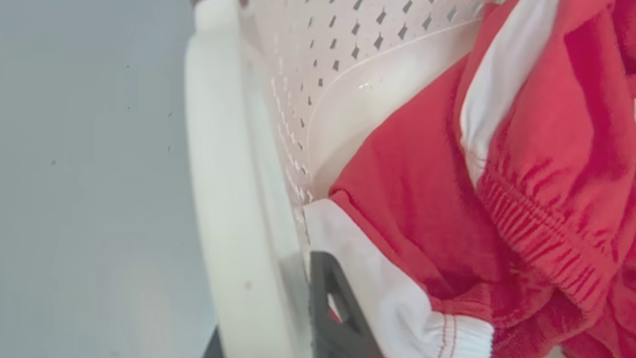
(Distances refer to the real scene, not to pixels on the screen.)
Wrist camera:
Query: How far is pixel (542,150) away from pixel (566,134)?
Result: 0.8 centimetres
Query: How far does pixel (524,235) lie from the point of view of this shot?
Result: 12.8 centimetres
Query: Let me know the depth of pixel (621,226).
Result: 13.3 centimetres
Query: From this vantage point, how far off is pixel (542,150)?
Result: 12.6 centimetres
